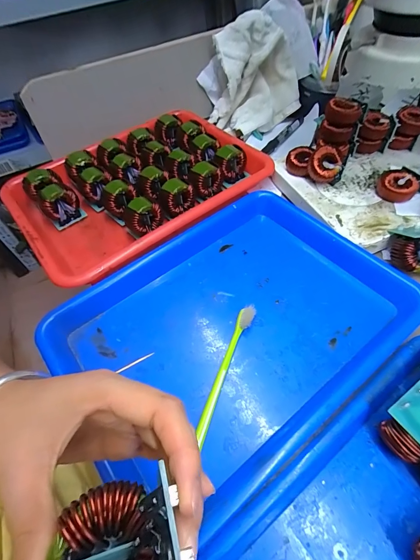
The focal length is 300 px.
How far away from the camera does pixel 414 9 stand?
0.818ft

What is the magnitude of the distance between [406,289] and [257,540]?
0.257 meters

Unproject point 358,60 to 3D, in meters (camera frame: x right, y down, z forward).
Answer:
(0.137, -0.202, 0.282)

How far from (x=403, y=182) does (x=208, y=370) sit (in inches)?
13.25

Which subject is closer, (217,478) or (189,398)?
(217,478)

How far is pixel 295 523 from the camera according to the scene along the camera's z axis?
0.711 feet

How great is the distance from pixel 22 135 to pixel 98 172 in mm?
903

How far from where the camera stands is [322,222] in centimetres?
37.3

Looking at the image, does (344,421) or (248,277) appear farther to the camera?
(248,277)

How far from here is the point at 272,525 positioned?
21.6cm

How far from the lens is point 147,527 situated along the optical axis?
107mm

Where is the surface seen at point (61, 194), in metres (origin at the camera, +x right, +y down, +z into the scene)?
(-0.201, -0.115, 0.416)

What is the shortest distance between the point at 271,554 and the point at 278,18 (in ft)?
2.211

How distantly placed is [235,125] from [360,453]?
19.58 inches

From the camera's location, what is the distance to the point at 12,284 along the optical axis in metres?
1.457

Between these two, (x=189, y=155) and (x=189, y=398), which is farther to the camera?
(x=189, y=155)

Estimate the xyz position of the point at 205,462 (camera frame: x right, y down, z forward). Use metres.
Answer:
(-0.003, 0.152, 0.246)

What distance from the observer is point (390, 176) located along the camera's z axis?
38.3 cm

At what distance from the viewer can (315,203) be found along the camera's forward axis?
39.4 cm

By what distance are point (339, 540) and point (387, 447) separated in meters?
0.080

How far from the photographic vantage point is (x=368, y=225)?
1.186 ft

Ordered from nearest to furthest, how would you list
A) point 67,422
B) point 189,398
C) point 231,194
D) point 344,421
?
point 67,422
point 344,421
point 189,398
point 231,194

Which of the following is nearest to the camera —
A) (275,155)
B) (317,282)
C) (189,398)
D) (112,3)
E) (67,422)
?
(67,422)
